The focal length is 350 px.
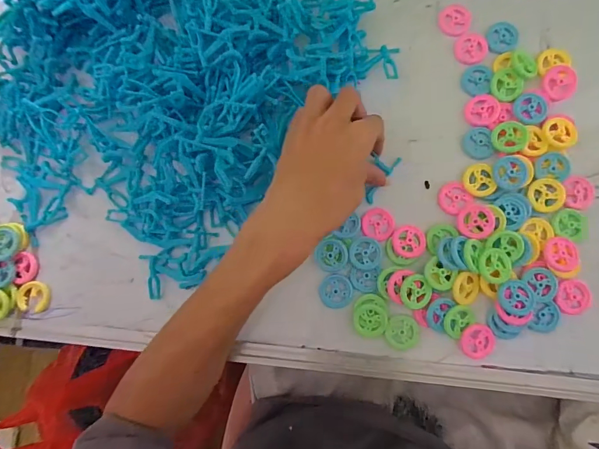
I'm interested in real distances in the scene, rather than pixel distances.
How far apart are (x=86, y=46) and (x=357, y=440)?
0.504 meters

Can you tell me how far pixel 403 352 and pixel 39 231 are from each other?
362mm

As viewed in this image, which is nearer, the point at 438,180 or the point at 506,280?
the point at 506,280

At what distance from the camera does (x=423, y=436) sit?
39.6 cm

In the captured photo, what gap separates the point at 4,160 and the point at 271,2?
30.3 cm

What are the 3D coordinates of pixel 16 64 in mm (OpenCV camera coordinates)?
(-277, -157, 366)

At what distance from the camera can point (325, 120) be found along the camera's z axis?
0.824 ft

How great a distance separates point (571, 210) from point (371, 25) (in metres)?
0.253

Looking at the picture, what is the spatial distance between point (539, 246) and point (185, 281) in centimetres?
31.2

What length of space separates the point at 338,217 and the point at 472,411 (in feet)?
1.060

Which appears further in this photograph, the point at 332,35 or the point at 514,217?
the point at 332,35

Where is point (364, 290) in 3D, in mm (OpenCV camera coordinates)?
(59, 59, 312)

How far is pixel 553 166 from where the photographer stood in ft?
0.972

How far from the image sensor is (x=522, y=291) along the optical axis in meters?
0.282

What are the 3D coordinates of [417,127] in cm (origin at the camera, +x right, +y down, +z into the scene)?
(11.2, -9.1, 32.4)

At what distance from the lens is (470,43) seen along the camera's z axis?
0.323 metres

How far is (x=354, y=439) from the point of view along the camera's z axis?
1.306ft

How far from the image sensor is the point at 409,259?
30.5cm

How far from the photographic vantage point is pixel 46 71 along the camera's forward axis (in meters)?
0.355

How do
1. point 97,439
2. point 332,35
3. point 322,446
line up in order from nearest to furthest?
point 97,439, point 332,35, point 322,446

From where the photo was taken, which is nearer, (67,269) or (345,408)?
(67,269)

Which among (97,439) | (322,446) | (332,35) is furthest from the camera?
(322,446)

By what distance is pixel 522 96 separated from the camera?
30.7 cm
